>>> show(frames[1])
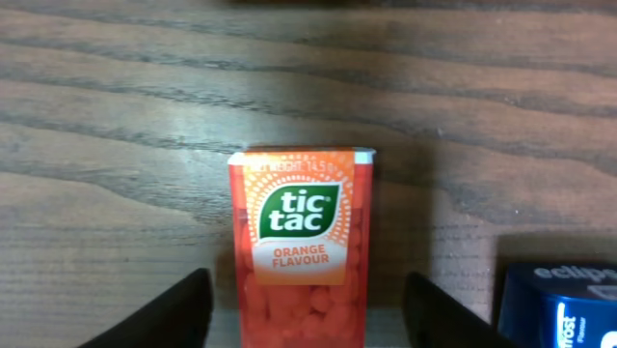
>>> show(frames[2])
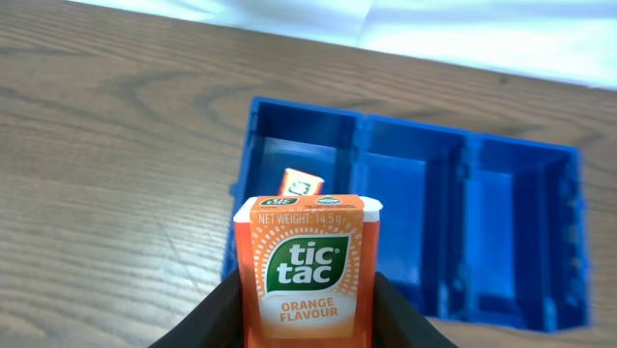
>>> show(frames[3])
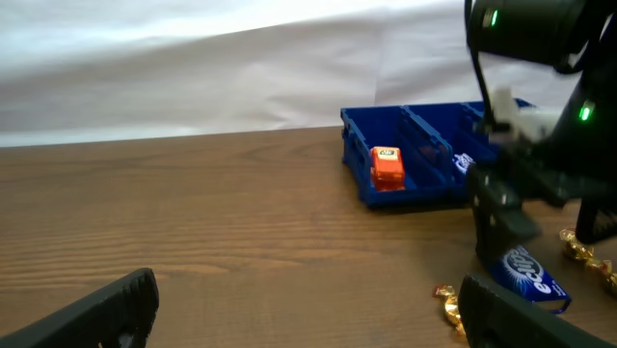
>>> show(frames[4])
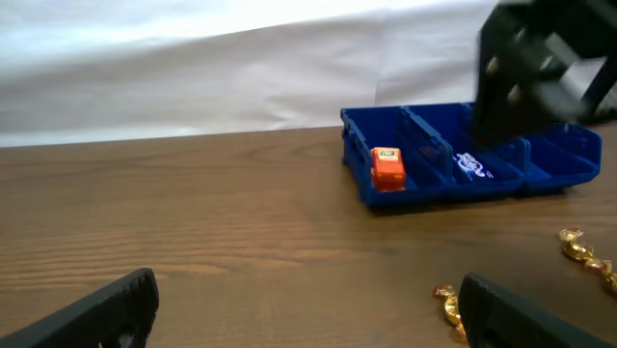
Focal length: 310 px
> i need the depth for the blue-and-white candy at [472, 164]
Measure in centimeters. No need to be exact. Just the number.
44
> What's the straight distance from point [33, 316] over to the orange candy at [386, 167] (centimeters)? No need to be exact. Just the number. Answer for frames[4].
40
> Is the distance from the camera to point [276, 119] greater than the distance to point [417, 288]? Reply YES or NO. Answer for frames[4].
YES
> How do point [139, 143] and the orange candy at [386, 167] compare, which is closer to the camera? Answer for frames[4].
orange candy at [386, 167]
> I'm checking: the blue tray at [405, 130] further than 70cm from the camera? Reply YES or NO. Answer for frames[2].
NO
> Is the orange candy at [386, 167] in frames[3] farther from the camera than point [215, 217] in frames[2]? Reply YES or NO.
YES
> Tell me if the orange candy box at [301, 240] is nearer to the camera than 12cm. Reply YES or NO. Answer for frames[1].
YES
